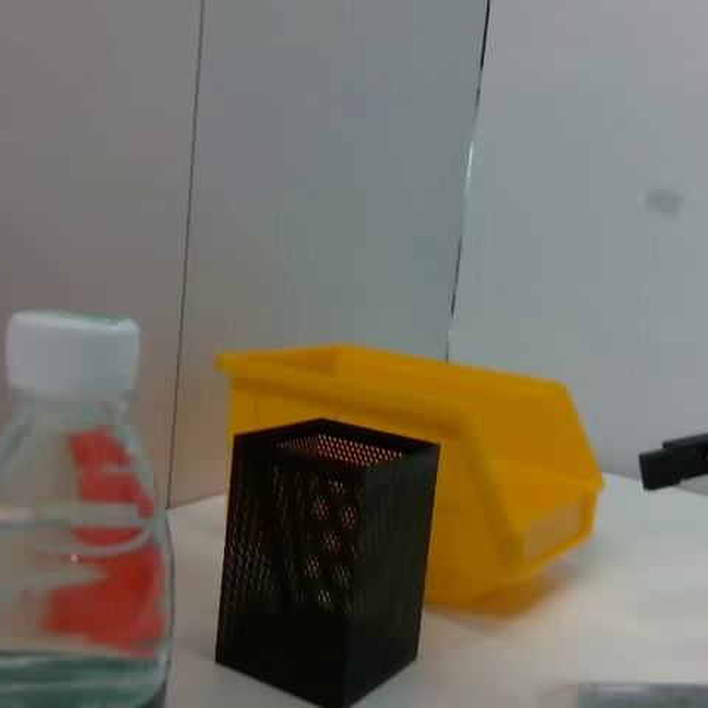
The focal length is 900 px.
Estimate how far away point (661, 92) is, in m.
0.81
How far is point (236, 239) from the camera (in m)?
0.65
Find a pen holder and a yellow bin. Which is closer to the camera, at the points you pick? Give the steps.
Pen holder: at (331, 500), depth ≈ 38.0 cm
Yellow bin: at (518, 472), depth ≈ 59.9 cm
Depths: 38.0 < 59.9
Closer to the camera: pen holder
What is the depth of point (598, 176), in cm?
85.2
